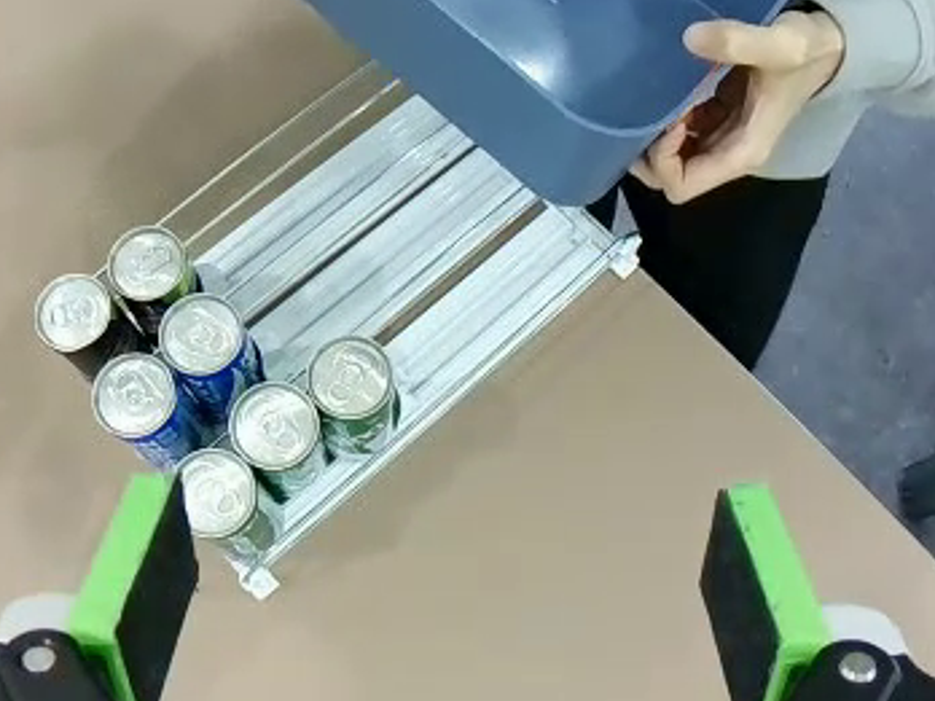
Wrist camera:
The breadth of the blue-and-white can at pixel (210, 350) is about 4.6 centimetres.
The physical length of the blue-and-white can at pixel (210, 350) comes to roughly 6.7 centimetres.
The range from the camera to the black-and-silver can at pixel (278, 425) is 54.6 centimetres.
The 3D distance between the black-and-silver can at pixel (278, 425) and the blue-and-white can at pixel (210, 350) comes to 6.1 centimetres.
